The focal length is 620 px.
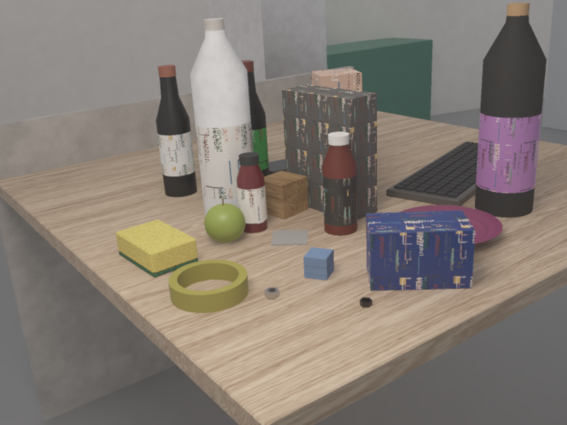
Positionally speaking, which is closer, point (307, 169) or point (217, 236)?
point (217, 236)

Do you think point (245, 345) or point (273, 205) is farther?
point (273, 205)

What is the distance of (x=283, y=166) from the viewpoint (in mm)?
1259

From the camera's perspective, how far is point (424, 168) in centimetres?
116.0

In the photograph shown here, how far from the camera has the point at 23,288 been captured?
1.392 meters

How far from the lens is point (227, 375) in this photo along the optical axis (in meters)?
0.614

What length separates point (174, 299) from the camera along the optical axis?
2.450 ft

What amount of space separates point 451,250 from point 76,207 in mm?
682

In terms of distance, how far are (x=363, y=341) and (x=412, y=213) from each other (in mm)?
202

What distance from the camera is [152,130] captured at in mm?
1481

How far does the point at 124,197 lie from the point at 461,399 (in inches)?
36.67

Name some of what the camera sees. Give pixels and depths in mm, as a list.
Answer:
- cube [285,194]: 991 mm
- tile [289,237]: 926 mm
- bottle [251,193]: 932 mm
- keyboard [442,178]: 1106 mm

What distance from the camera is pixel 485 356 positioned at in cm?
165.8

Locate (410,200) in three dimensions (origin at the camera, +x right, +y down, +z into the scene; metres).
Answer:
(0.214, -0.021, 1.056)

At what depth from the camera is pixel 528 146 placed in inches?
36.27

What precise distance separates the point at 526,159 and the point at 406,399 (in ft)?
2.596

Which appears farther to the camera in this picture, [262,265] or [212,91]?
[212,91]

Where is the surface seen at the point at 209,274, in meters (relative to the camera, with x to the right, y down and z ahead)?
(-0.096, 0.080, 0.810)
